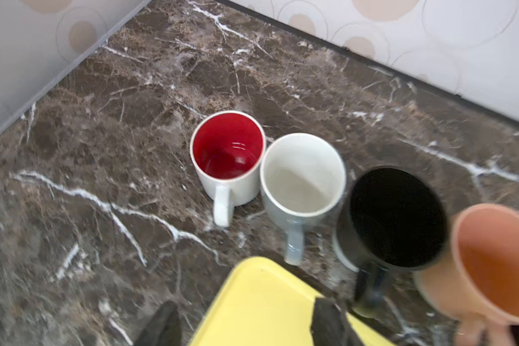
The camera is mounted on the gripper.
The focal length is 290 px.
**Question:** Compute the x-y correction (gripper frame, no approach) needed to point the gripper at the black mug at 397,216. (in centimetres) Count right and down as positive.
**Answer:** 16.7, 11.5

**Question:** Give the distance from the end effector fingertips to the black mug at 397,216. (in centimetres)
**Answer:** 27.6

